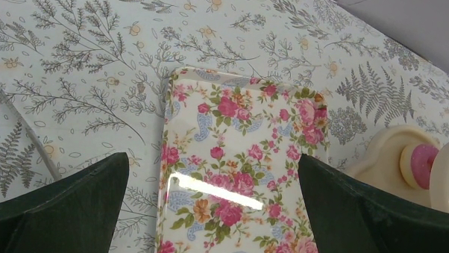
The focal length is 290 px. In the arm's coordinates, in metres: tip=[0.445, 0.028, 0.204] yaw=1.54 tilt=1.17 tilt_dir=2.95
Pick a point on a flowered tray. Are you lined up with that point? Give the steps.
Flowered tray: at (234, 238)
Where the gripper would land if it went straight down: (155, 182)
Offset right in the picture ~ 0.092 m
Offset up in the picture ~ -0.058 m
Picture right, in the arm's axes = (cos(yaw), sin(yaw)) = (cos(1.54), sin(1.54)) = (0.031, 1.000)
Picture up, in the arm's axes = (-sin(yaw), cos(yaw)) = (-1.000, 0.031)
Move = offset right * picture right + offset up * picture up = 0.092 * (0.031, 1.000) + (-0.058) * (-1.000, 0.031) = (0.061, 0.090) m
New position = tip + move = (0.445, 0.028) + (0.061, 0.090) = (0.506, 0.118) m
Length of the move = sqrt(0.061**2 + 0.090**2) = 0.109 m
Lined up (within 0.02 m)? 0.109 >= 0.02, so no
